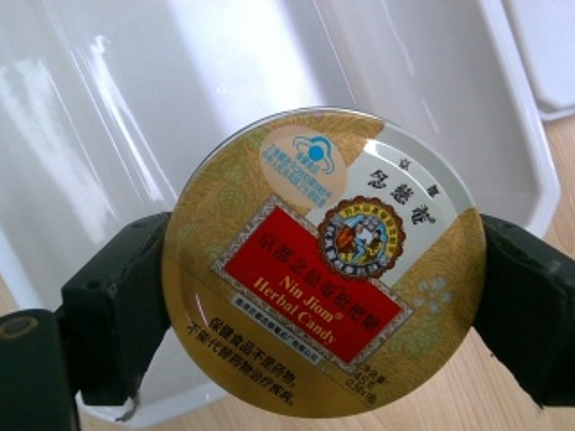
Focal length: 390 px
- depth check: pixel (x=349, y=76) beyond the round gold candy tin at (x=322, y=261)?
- yes
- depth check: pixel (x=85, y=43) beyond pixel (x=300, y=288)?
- yes
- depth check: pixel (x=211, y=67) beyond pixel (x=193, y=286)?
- yes
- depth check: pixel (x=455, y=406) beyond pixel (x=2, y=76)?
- yes
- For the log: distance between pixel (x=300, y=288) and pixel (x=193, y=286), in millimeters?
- Measured point to point, pixel (x=300, y=288) and pixel (x=193, y=286) are 22 millimetres apart.
